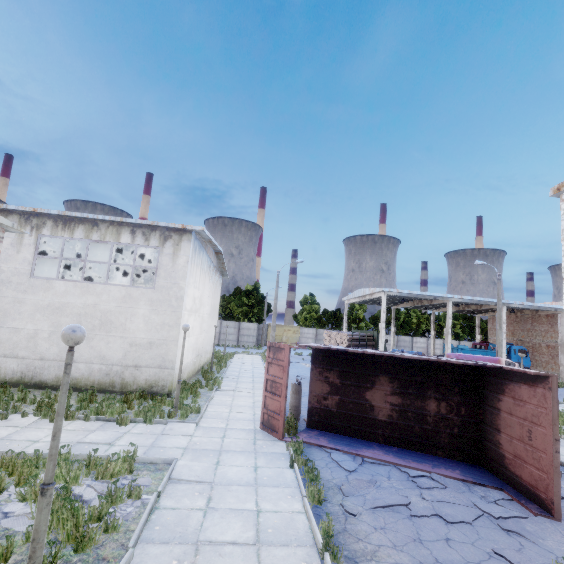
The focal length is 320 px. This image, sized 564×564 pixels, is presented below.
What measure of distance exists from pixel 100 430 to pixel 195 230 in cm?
928

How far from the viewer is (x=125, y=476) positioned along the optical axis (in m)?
7.32

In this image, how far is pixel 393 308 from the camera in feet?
150

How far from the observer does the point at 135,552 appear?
504cm

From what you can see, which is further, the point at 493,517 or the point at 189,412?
the point at 189,412

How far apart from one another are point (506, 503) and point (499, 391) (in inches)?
106

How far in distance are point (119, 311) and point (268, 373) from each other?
8255 millimetres

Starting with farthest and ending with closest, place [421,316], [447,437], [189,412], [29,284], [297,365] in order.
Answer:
1. [421,316]
2. [297,365]
3. [29,284]
4. [189,412]
5. [447,437]

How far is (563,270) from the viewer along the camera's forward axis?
14576mm

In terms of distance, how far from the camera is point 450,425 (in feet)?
32.2

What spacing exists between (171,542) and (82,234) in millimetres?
14231

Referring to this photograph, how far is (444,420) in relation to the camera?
989 centimetres

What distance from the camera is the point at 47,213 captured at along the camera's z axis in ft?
49.5

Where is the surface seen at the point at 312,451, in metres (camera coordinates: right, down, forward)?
(0.93, 5.20, 9.75)

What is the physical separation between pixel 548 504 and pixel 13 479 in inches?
445

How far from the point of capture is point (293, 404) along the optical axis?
503 inches

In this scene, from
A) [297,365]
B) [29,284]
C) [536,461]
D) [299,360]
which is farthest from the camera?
[299,360]

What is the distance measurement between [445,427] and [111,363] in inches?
543

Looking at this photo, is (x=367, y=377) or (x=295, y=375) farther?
(x=295, y=375)

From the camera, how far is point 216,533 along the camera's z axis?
5.60 m

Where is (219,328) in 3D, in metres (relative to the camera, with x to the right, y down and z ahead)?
(-9.29, 6.99, 47.65)

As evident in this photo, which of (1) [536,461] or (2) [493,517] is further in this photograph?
(1) [536,461]

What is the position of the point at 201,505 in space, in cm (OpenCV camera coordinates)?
(-162, 452, 645)
